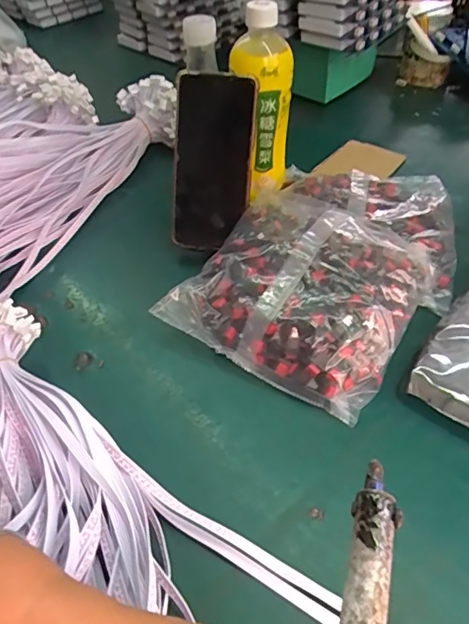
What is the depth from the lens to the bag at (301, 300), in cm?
48.2
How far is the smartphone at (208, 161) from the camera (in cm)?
49.9
